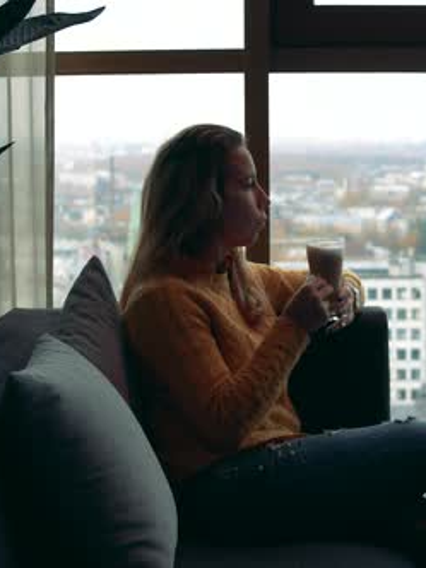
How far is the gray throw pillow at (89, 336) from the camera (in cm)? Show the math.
Endpoints: (98, 257), (118, 392)
Physical size ≈ 22.8 cm
Apparent size = √((118 - 98)² + (392 - 257)²) = 136 px
Focal length ≈ 1060 px
Distance from the camera = focal length × physical size / apparent size = 1060 × 22.8 / 136 = 177.7 cm
